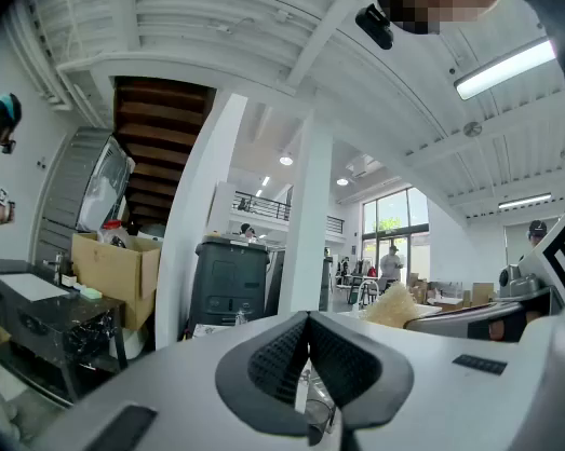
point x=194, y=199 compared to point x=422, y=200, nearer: Point x=194, y=199.
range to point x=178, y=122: 1.59 m.
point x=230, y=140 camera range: 2.53 m.
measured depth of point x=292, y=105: 1.35 m.
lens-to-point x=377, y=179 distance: 5.49 m.
